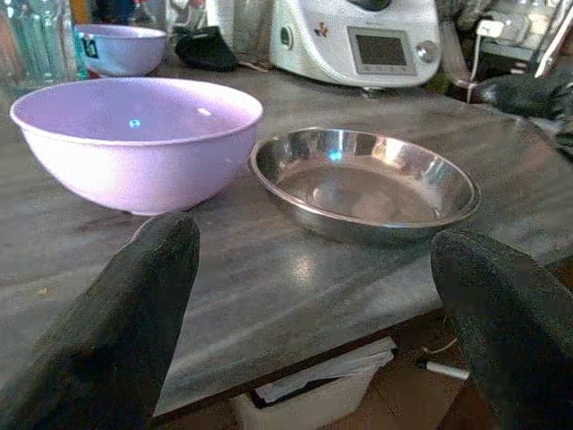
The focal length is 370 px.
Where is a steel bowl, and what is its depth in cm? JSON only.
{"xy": [353, 185], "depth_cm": 28.6}
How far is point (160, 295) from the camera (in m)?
0.075
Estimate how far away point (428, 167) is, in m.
0.296
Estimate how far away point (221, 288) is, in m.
0.186
